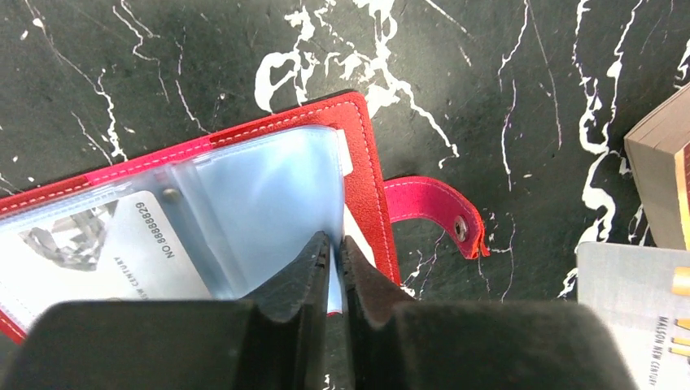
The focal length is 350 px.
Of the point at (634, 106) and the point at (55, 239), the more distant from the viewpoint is the point at (634, 106).
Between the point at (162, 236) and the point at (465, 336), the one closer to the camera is the point at (465, 336).
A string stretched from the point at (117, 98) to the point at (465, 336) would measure 12.5 cm.
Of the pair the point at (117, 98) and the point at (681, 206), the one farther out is the point at (681, 206).
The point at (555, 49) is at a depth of 14.3 cm.
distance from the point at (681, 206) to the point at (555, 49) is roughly 11.3 cm
